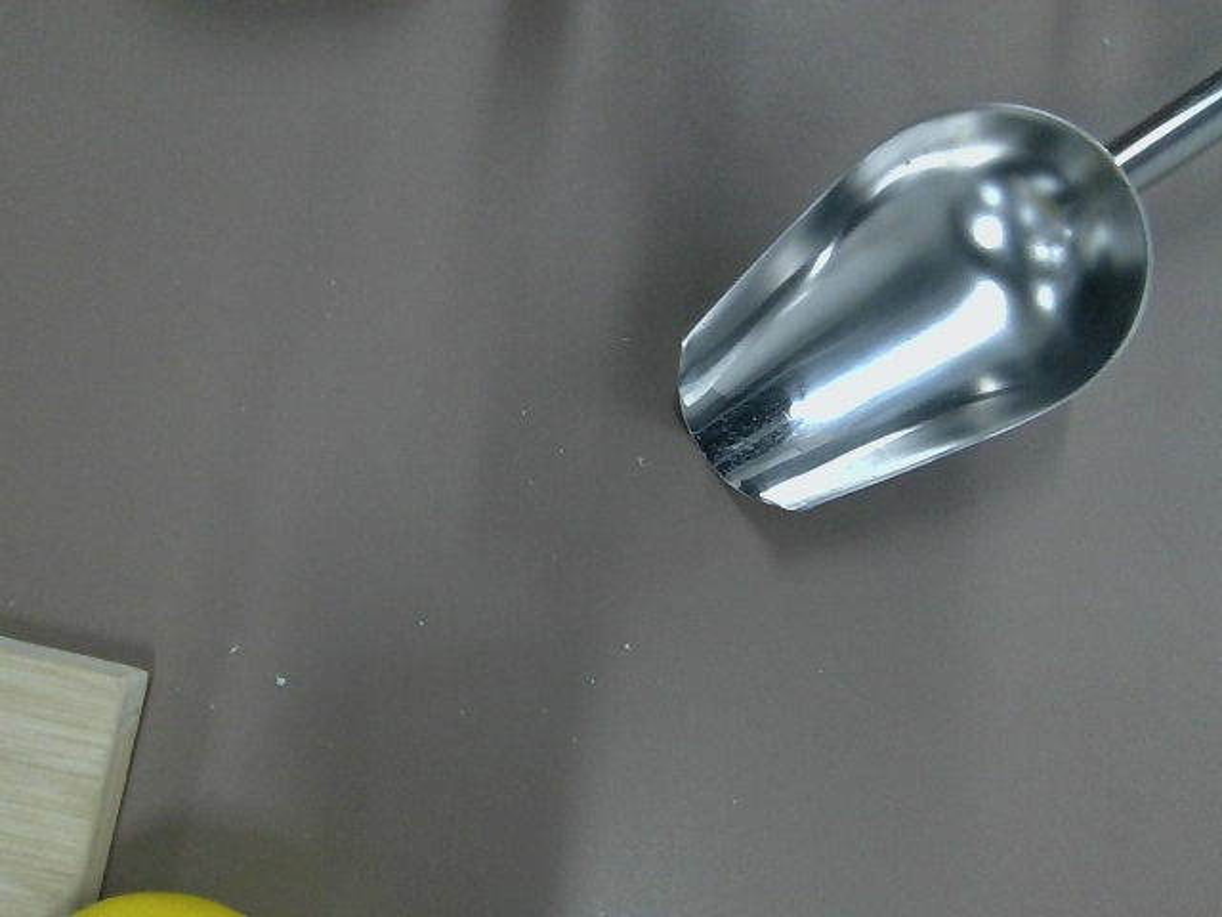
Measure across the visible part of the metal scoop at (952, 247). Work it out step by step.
Physical size ≈ 9.8 cm
Edge pixels: (903, 132), (1027, 421)
Size in pixels = √((1027 − 903)² + (421 − 132)²) = 314 px
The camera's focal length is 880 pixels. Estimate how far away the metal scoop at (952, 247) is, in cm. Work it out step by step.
Distance = focal length × physical size ÷ size in pixels = 880 × 9.8 ÷ 314 = 27.5 cm
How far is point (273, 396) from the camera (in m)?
0.310
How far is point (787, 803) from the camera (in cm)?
29.0
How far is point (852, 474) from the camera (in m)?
0.284
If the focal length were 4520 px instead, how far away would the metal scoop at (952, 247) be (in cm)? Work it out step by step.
Distance = focal length × physical size ÷ size in pixels = 4520 × 9.8 ÷ 314 = 141.1 cm
